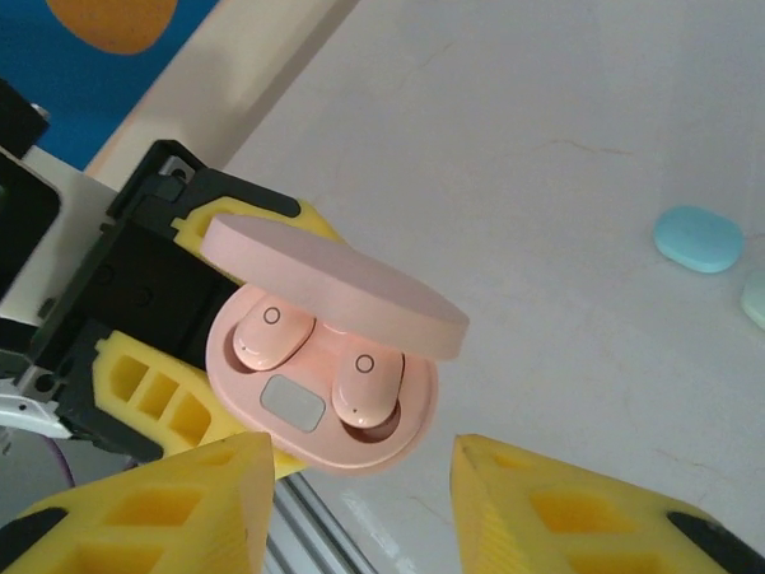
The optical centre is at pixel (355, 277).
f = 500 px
what's the x/y/z offset of the earbud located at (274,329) from the fingertips in millimetres? camera axes: x right, y down, z forward
-20, -22, 21
